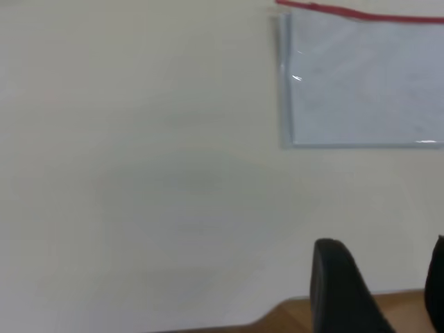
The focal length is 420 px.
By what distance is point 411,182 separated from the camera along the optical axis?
1.811 feet

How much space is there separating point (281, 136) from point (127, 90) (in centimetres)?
21.3

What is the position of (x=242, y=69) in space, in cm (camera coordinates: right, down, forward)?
(2.2, -14.5, 60.2)

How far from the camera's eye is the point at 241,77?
596 millimetres

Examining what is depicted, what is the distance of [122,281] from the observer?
470mm

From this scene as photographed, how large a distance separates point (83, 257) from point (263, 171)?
0.778 feet

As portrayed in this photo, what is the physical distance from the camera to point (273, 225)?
0.512 metres

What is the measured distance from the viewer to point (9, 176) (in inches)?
19.95

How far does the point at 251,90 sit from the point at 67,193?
274mm

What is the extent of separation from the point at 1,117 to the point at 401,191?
514 mm

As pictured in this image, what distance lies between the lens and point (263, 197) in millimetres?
526

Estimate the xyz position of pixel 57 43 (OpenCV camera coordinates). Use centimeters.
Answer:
(-23.3, -17.7, 59.1)

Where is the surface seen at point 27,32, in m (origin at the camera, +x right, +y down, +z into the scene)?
(-0.275, -0.192, 0.594)

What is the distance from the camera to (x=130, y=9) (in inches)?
24.63

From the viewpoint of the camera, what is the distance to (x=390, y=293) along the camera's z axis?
19.34 inches

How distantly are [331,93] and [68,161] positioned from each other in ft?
1.182

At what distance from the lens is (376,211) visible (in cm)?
53.2

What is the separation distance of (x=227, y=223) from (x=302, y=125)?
17.2 centimetres
